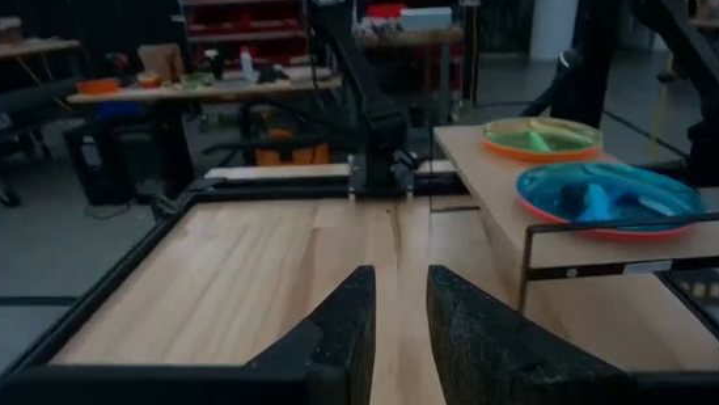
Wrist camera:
Need to know how much deeper the spot at pixel 321,285 is than the spot at pixel 191,355. (Unit: centimeters) Reply in plain English.
Something like 11 cm.
Which of the spot at pixel 79,329 or the spot at pixel 307,118 is the shorter distance from the camera? Reply in plain English.
The spot at pixel 79,329 is the nearer one.
how far away is the spot at pixel 549,93 from the spot at pixel 307,118
(Unit: centimeters) Reply in plain English.
Best guess: 203 cm.
Which is farther out, the spot at pixel 549,93 or the spot at pixel 41,289? Reply in plain English.
The spot at pixel 41,289 is further.
From the camera, how far is the spot at pixel 572,80 (centimeters)? Reply in plain English.
The spot at pixel 572,80 sits about 70 cm away.
Judging from the image, how far is the spot at pixel 41,289 from the spot at pixel 79,329 (centimeters)? Reply in plain English.
approx 215 cm
